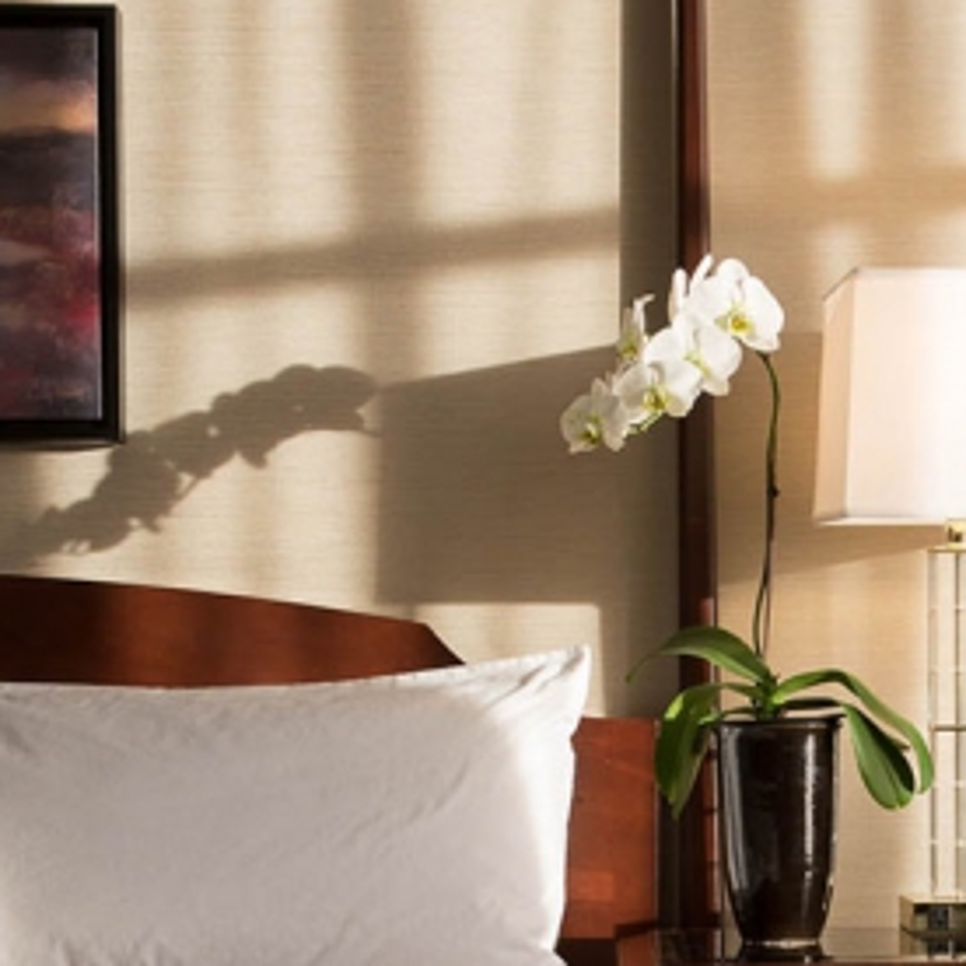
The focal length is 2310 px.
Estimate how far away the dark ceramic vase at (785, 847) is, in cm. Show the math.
Edge pixels: (780, 713), (780, 954)
Actual size ≈ 27.0 cm
Size in pixels = 954 - 713 = 241 px
Distance from the camera = focal length · actual size / size in pixels = 2310 · 27.0 / 241 = 258.8 cm
